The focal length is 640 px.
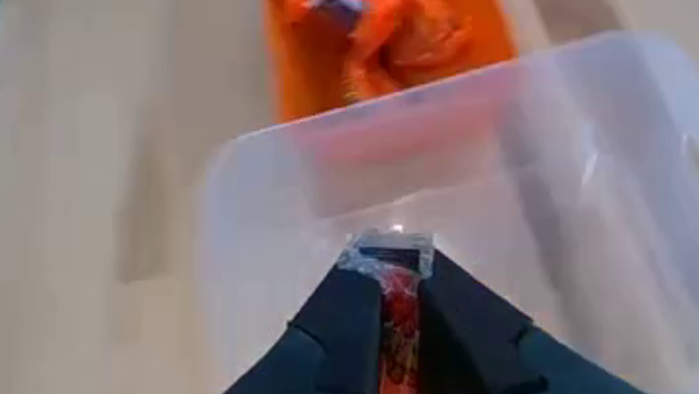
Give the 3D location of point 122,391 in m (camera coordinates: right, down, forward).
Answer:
(-0.110, 0.094, 0.312)

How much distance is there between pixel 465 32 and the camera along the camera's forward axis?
336mm

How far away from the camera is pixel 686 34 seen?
1.089 ft

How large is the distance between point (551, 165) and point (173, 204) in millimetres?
201

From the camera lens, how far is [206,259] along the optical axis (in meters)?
0.331

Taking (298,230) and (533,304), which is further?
(298,230)

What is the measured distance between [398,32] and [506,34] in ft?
0.241

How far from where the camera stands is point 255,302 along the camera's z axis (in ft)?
1.038

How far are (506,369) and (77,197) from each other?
34.7 centimetres

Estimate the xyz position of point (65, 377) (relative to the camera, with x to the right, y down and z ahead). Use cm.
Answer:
(-14.1, 9.0, 32.0)

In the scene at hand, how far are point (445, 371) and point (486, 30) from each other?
0.259 m

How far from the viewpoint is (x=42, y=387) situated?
321 millimetres

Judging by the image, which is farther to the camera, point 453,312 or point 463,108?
point 463,108

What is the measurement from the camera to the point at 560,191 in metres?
0.309

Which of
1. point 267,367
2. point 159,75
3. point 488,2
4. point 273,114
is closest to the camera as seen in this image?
point 267,367

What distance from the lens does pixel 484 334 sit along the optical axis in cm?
7.4

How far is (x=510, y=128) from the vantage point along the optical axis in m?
0.327
